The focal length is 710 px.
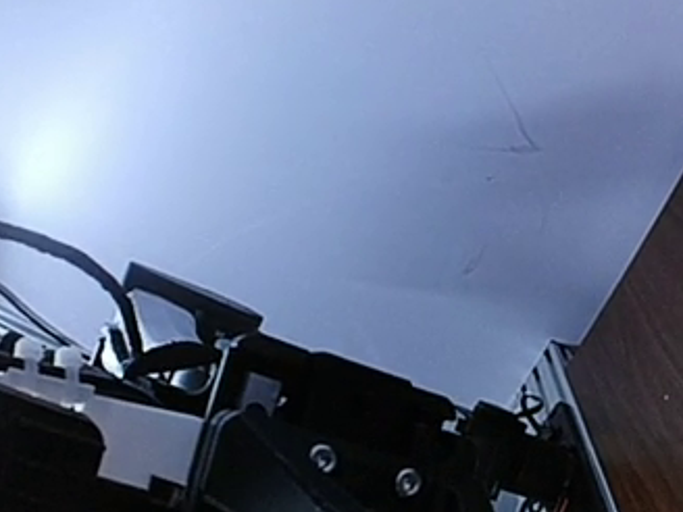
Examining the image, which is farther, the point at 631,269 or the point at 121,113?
the point at 121,113

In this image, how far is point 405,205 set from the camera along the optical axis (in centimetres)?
78.9

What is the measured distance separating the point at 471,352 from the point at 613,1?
17.65 inches

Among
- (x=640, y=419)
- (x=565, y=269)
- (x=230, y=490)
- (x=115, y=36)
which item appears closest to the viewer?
(x=230, y=490)

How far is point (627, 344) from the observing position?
0.664m

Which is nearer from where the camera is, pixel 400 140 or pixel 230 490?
pixel 230 490

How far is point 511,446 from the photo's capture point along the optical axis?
63.9 cm

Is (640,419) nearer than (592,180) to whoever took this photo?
Yes

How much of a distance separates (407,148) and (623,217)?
265 mm

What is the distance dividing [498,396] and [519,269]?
18.2 centimetres

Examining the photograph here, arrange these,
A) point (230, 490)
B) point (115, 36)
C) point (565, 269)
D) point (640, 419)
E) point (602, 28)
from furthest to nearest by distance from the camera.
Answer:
point (565, 269), point (115, 36), point (602, 28), point (640, 419), point (230, 490)

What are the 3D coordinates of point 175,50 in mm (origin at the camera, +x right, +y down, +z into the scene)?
(-187, -221, 746)

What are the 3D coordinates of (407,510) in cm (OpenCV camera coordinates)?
(1.4, 5.8, 15.4)

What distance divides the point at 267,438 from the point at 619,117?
696 millimetres

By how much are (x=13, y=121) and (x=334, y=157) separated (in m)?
0.397

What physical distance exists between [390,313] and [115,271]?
34.2 centimetres

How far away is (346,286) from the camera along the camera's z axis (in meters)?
0.833

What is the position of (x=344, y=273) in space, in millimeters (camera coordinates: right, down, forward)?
(4, 21, 828)

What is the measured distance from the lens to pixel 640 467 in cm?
55.4

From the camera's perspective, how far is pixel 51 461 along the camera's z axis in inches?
5.44

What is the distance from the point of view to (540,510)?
26.80 inches

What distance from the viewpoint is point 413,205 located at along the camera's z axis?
0.789 meters

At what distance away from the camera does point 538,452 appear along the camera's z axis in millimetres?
646
